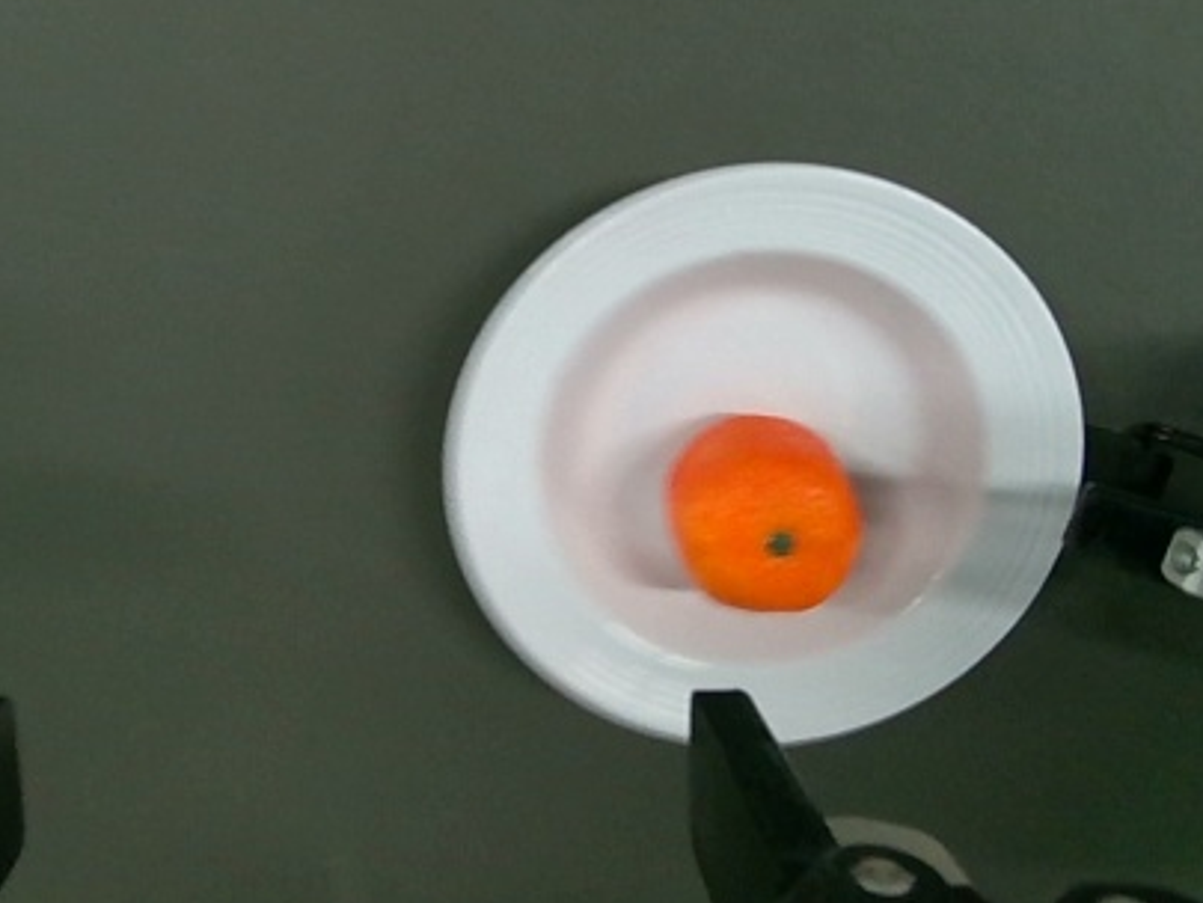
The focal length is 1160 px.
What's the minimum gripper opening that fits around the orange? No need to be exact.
Roughly 6 cm.
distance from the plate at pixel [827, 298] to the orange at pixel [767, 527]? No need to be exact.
It's about 9 cm.
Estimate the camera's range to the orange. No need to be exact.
Close to 35 cm.
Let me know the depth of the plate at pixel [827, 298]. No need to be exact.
Approximately 40 cm.
